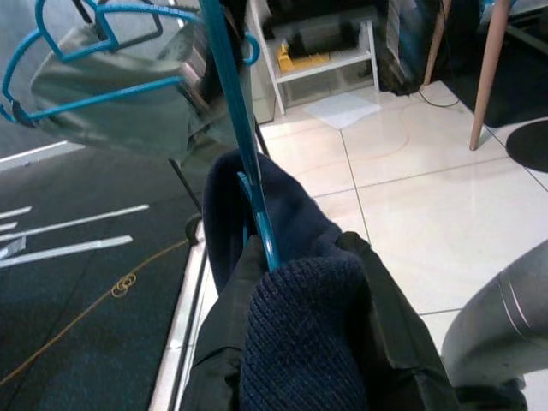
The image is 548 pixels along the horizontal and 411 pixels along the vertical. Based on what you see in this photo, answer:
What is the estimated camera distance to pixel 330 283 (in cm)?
6.1

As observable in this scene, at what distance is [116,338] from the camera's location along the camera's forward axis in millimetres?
971

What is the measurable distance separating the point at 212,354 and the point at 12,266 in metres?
1.68

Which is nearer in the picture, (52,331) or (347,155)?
(52,331)

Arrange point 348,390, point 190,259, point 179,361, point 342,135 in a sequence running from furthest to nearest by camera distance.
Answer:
point 342,135 → point 190,259 → point 179,361 → point 348,390

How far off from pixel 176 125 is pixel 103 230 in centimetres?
107.0

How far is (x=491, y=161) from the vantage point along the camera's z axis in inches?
45.61

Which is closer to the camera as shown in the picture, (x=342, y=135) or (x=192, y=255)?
(x=192, y=255)

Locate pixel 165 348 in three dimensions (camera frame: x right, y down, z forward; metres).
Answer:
(-0.297, 0.378, 0.916)

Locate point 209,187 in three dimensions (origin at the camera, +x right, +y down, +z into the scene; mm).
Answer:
(-29, -8, 145)

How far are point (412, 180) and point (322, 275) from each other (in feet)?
4.12

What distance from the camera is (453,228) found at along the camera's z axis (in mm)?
1014

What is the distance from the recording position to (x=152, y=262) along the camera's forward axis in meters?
1.18

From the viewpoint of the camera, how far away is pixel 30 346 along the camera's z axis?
1.03m

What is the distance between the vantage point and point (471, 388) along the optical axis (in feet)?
1.40

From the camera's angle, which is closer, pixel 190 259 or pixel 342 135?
pixel 190 259

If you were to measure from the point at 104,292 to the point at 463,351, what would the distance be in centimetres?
107.5

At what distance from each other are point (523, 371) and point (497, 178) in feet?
2.95

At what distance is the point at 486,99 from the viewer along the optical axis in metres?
1.11

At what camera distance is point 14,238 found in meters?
1.53

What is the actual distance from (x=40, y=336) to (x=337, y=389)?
1287 millimetres

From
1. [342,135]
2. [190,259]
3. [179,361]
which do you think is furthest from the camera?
[342,135]

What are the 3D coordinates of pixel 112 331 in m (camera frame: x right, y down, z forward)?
(-0.475, 0.361, 0.993)
